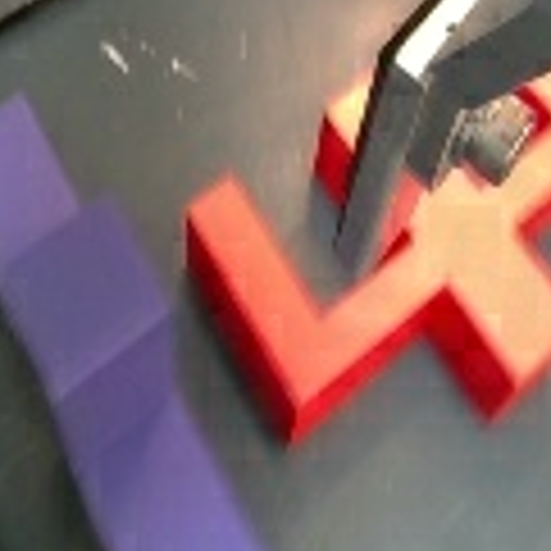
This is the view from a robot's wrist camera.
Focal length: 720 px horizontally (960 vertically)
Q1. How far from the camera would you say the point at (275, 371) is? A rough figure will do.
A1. That's 24 centimetres.

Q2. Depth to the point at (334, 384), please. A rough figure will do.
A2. Its depth is about 24 centimetres.

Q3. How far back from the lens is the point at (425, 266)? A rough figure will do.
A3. Maybe 26 centimetres.

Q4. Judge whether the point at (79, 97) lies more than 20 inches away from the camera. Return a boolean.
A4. false

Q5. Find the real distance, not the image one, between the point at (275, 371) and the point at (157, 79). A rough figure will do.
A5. Looks like 13 centimetres.

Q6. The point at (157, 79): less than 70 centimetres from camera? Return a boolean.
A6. true

